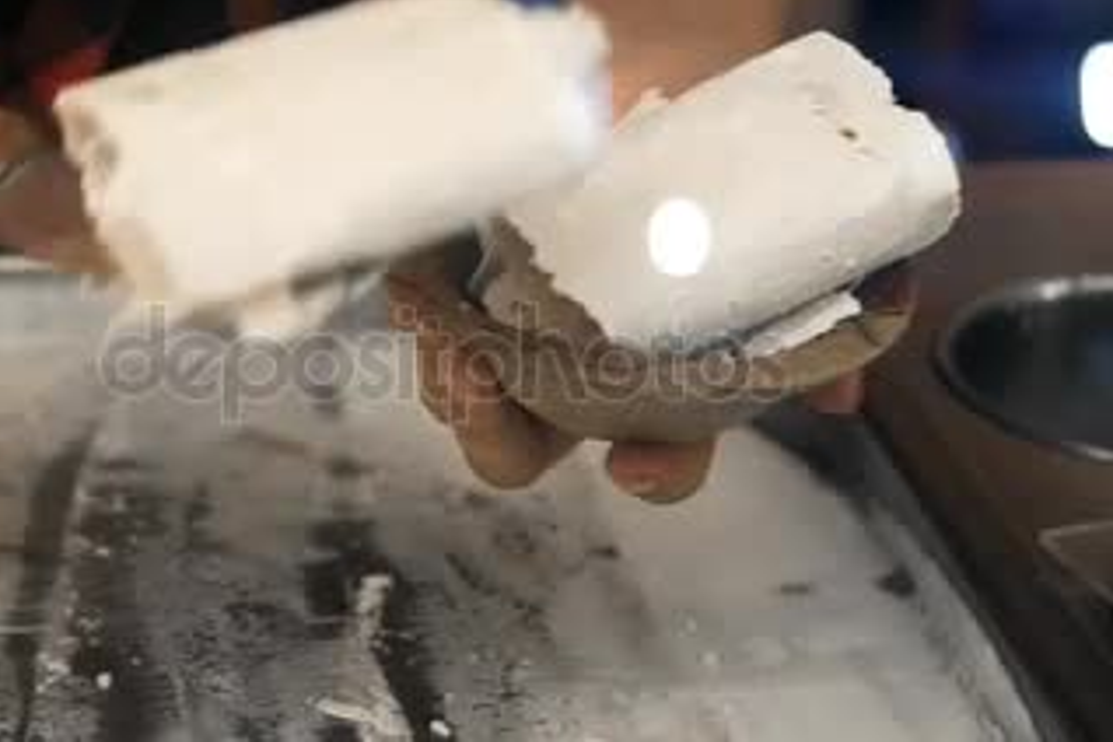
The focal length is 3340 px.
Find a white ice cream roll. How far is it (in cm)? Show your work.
Position in the image: (330, 138)
Endpoints: (92, 201), (603, 68)
Apparent size = sqrt((603 - 92)^2 + (201 - 68)^2) = 528 px
True size ≈ 9.3 cm
Depth = focal length * true size / apparent size = 3340 * 9.3 / 528 = 58.8 cm
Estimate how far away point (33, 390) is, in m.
0.782
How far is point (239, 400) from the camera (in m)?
0.780
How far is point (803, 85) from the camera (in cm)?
66.4
